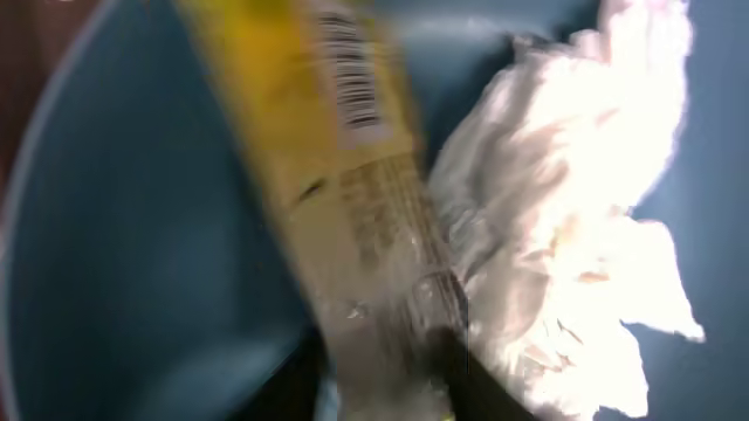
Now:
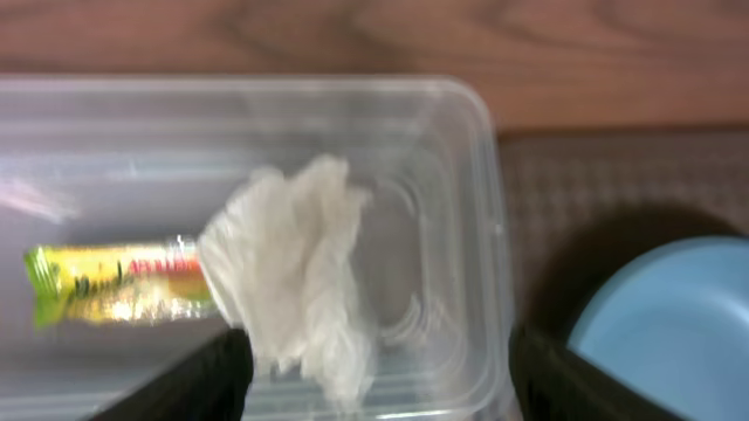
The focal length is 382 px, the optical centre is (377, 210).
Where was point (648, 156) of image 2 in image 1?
out of view
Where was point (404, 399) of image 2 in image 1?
out of view
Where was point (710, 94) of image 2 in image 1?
out of view
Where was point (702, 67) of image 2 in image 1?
out of view
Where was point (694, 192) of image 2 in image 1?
out of view
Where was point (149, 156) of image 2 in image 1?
out of view
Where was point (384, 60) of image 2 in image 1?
out of view
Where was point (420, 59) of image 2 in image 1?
out of view
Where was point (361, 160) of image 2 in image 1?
out of view
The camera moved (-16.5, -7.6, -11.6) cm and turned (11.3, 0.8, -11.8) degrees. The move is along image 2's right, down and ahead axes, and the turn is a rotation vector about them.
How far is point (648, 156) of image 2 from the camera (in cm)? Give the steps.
Match in image 1: out of view, so can't triangulate
Depth by eye ≈ 26.8 cm
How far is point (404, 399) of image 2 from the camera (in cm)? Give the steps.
Match in image 1: out of view, so can't triangulate
Depth by eye ≈ 22.4 cm
